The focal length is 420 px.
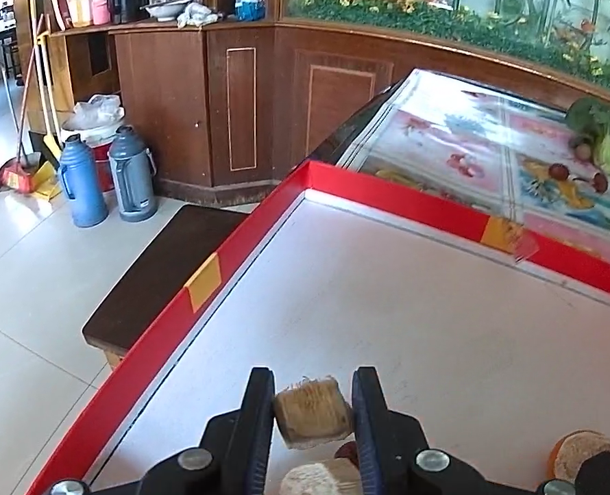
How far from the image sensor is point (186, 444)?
145 millimetres

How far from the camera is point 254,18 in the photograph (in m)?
1.284

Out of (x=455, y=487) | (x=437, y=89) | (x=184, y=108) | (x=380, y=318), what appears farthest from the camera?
(x=184, y=108)

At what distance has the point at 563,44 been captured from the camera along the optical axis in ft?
3.515

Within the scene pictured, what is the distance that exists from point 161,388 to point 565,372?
20.2 centimetres

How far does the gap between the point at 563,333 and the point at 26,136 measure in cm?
236.9

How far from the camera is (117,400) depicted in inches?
5.45

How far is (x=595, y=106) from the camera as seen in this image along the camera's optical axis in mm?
408

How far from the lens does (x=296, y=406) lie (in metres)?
0.105

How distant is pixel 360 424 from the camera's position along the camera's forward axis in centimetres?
9.6

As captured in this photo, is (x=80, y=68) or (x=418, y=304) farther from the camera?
(x=80, y=68)

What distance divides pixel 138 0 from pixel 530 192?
153.7 cm

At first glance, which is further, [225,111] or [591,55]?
[225,111]

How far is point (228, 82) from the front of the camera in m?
1.384

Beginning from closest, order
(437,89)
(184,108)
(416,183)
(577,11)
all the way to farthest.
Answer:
(416,183) < (437,89) < (577,11) < (184,108)

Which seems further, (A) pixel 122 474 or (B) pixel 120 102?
(B) pixel 120 102

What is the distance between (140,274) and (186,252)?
8.4 cm

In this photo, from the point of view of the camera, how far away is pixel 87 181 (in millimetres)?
1412

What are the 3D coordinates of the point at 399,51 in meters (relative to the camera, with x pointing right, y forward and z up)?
(0.293, 1.207, 0.624)

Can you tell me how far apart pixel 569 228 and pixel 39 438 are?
1133 mm

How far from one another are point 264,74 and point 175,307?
4.562ft

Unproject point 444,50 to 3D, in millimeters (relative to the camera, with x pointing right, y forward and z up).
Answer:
(426, 1154, 616)

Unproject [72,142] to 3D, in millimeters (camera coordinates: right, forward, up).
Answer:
(-857, 1359, 402)
